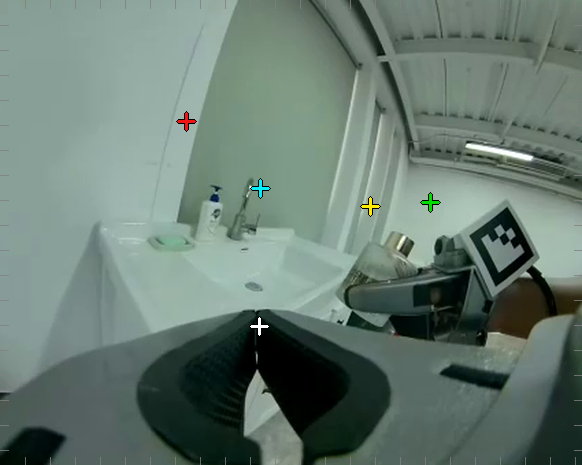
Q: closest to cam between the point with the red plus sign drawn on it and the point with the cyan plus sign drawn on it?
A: The point with the red plus sign drawn on it
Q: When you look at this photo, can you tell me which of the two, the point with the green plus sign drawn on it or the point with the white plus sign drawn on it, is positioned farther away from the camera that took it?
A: The point with the green plus sign drawn on it
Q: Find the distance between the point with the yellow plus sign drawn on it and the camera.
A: ~297.6 centimetres
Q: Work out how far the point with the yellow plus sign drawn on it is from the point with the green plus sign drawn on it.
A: ~228.1 centimetres
